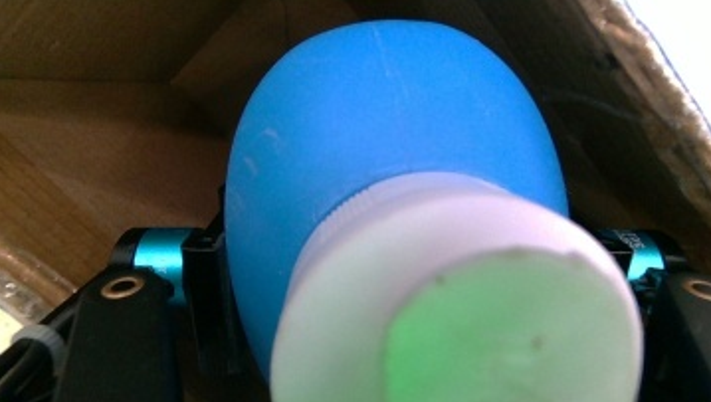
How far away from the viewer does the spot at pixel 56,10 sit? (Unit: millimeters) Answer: 96 mm, roughly.
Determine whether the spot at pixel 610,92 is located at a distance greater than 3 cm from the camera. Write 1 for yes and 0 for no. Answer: 1
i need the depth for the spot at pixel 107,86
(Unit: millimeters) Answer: Close to 147 mm.
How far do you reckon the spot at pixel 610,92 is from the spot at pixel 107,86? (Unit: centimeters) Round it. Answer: Somewhere around 15 cm.
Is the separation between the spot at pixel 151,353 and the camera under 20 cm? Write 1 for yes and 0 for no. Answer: 1
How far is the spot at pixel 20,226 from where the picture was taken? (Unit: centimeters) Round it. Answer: It's about 7 cm away.
